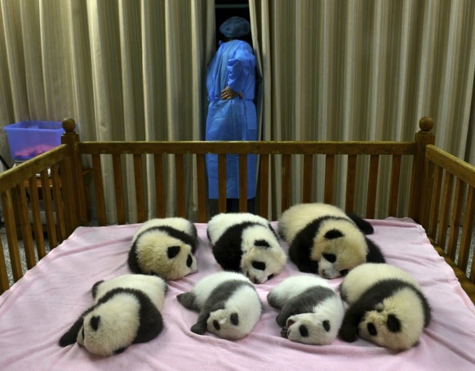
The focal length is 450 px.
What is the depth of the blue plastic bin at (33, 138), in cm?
295.7
